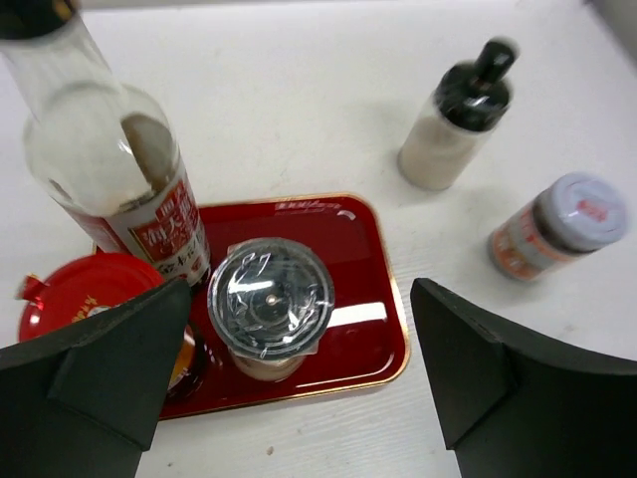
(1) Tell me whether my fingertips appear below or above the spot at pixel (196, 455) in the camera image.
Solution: above
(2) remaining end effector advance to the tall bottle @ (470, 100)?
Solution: 7.6 in
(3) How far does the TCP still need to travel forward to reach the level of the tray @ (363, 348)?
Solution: 2.1 in
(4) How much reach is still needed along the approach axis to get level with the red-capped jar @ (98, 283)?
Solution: 0.7 in
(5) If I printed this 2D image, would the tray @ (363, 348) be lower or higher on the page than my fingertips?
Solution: lower
